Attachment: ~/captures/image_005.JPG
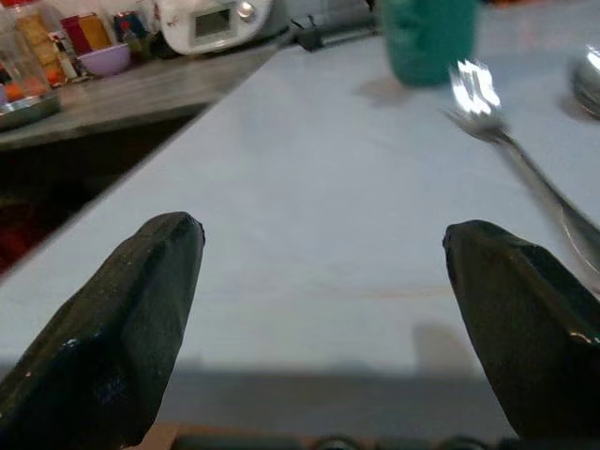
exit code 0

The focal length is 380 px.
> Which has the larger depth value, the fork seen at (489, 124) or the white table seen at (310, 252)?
the fork
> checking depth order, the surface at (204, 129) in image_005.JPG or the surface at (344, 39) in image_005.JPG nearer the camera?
the surface at (204, 129) in image_005.JPG
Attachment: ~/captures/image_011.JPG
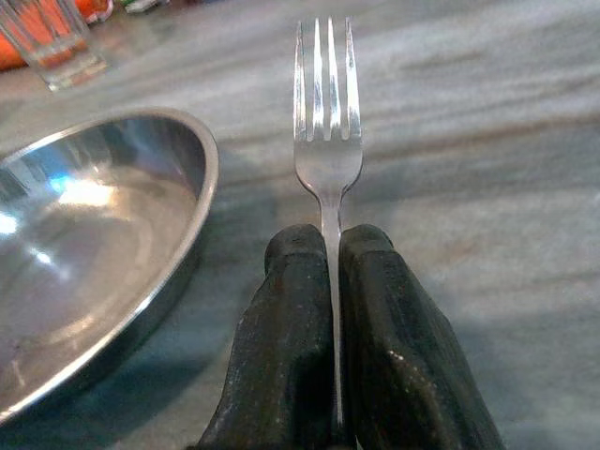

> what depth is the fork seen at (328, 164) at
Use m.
approx. 0.135 m
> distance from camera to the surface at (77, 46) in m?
approx. 0.345 m
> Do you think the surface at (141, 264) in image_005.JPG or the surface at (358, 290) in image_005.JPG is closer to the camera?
the surface at (141, 264) in image_005.JPG
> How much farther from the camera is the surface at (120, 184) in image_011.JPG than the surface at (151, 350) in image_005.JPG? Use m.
0.110 m
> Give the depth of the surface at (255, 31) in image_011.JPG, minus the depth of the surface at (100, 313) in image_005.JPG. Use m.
0.245 m
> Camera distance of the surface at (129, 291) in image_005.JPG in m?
approx. 0.063 m
